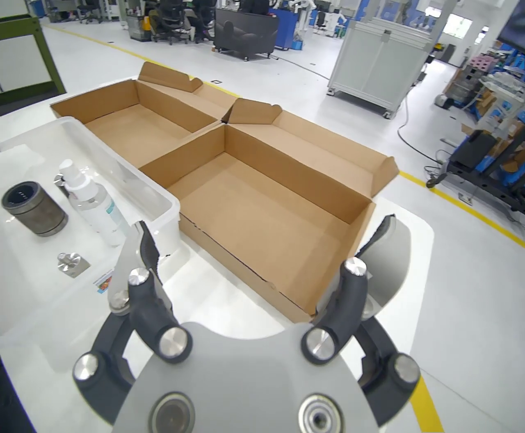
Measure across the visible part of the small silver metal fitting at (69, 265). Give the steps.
Real size ≈ 2.8 cm
Edge pixels: (63, 273), (79, 254)
Size in the image = sqrt((79 - 63)^2 + (273 - 254)^2) = 25 px
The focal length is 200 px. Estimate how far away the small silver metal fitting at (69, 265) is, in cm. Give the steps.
Distance = focal length * real size / size in the image = 200 * 2.8 / 25 = 22.4 cm
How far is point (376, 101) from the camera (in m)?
2.220
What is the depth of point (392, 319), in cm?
26.2
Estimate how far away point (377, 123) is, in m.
2.150
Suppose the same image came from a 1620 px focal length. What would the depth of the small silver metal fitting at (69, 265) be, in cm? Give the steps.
Distance = focal length * real size / size in the image = 1620 * 2.8 / 25 = 181.4 cm
